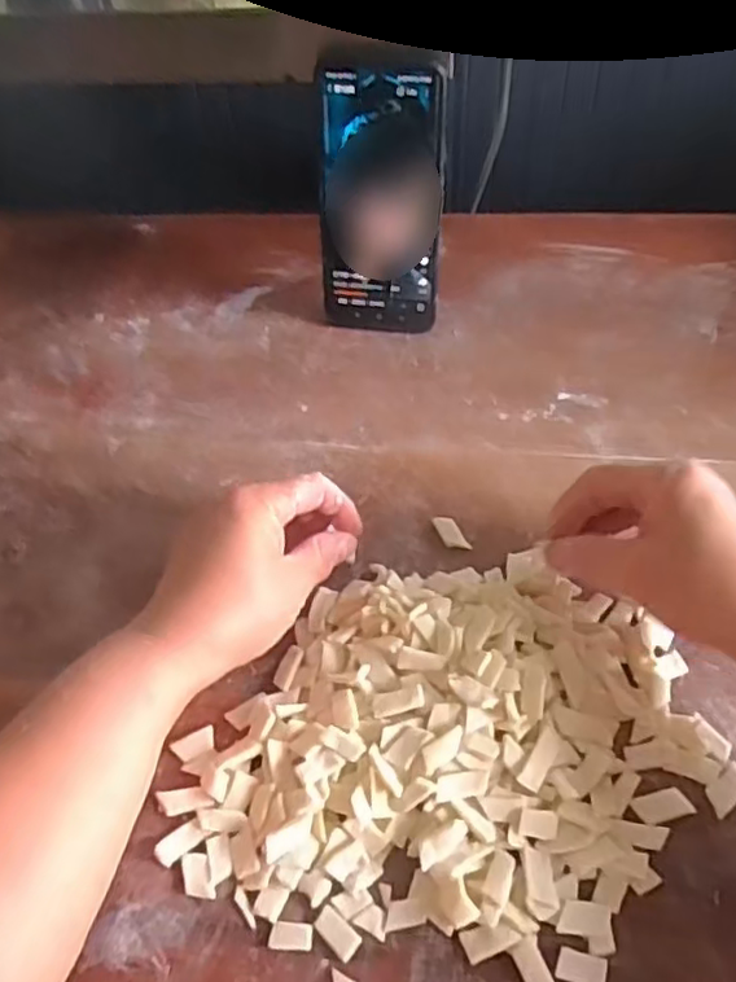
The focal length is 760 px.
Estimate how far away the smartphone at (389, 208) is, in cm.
49.5
